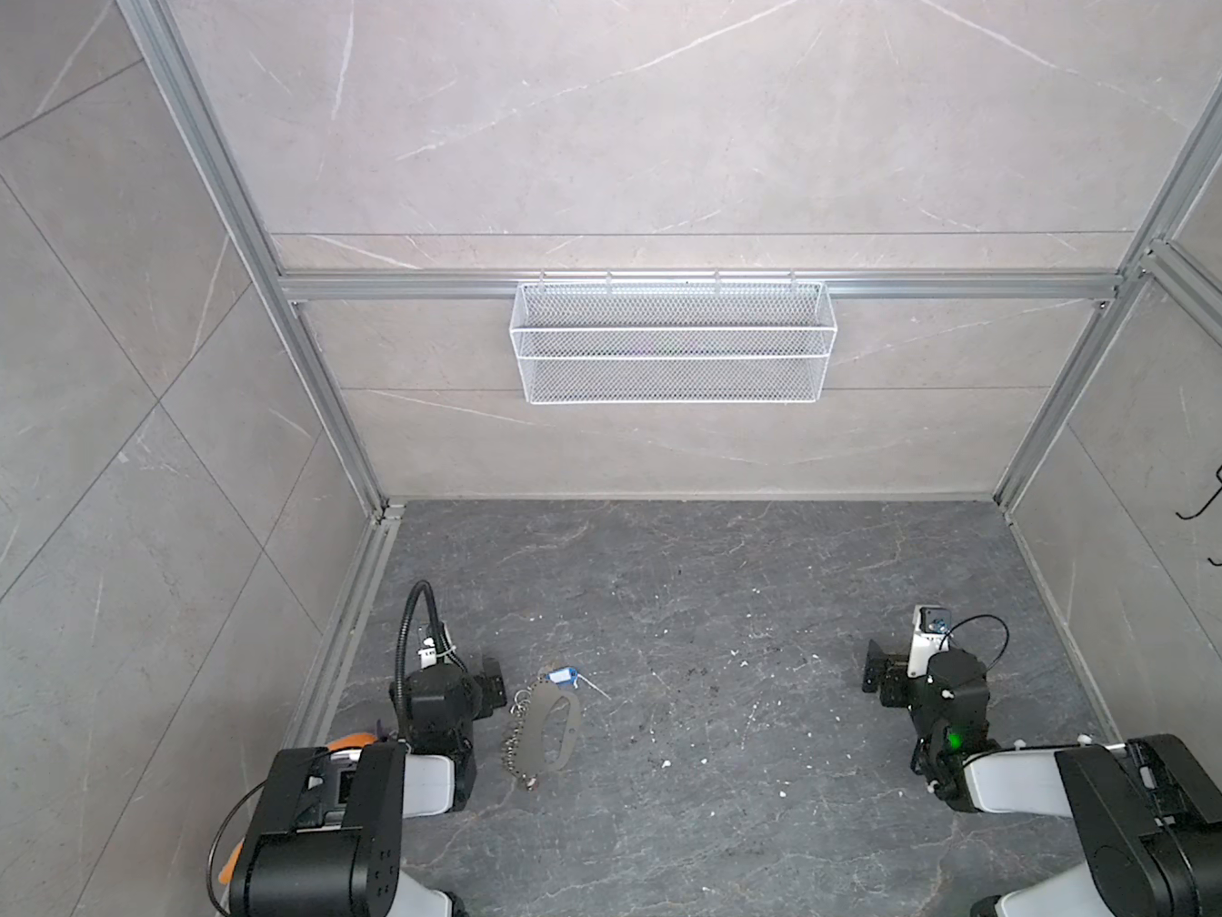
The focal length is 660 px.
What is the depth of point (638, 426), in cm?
114.3
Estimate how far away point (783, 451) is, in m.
1.190
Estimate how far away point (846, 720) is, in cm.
95.4
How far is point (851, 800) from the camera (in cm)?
88.3
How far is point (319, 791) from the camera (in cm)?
51.8
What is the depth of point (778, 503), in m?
1.230
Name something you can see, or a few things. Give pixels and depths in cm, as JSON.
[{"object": "black corrugated cable conduit", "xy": [445, 650], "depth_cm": 81.4}]
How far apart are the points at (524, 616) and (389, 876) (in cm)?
60.3
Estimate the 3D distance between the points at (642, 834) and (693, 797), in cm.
8.2
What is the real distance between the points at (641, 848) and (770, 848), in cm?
16.4
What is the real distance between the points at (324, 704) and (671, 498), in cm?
66.7
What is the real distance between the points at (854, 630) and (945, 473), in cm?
39.4
